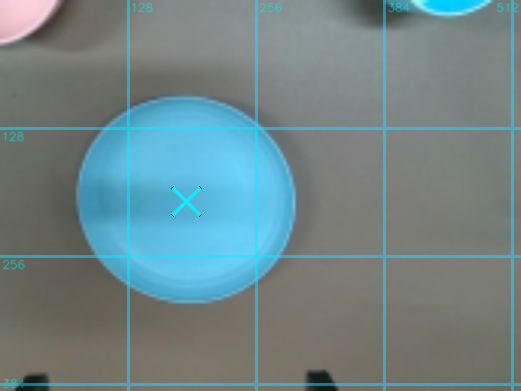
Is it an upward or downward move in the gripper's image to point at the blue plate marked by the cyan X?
up

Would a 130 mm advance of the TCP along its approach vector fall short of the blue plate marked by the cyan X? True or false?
true

